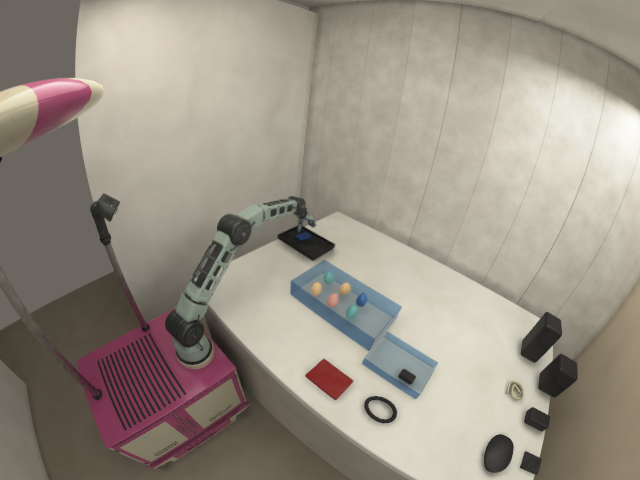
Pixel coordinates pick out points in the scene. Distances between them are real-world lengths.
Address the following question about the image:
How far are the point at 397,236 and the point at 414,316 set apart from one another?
76.6cm

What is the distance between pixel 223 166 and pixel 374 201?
1.09 m

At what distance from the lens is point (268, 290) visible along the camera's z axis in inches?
47.51

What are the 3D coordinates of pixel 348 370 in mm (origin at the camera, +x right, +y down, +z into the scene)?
(109, 498, 890)

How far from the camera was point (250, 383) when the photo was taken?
1261 mm

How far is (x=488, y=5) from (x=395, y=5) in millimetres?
603

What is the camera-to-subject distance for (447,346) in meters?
1.00

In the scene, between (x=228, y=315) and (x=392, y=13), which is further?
(x=392, y=13)

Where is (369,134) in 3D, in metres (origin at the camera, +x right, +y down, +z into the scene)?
(0.341, -0.726, 1.644)

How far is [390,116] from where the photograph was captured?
149.1 centimetres

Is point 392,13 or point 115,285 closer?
point 392,13

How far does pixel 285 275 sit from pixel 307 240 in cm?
32.2

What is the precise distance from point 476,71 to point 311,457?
240.1 centimetres

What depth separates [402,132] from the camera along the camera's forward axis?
1483 millimetres

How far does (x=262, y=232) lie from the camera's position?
2.15 m

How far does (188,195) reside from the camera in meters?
1.46

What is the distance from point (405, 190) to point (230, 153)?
1192 mm

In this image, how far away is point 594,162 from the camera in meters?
0.74

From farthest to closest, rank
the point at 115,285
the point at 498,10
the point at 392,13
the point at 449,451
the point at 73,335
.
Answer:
the point at 115,285 > the point at 73,335 > the point at 392,13 > the point at 498,10 > the point at 449,451

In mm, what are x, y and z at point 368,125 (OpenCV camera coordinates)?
(333, -785, 1620)

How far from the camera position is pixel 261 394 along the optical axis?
3.972 feet

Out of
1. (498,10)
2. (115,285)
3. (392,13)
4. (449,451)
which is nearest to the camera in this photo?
(449,451)

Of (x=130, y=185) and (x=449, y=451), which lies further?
(x=130, y=185)
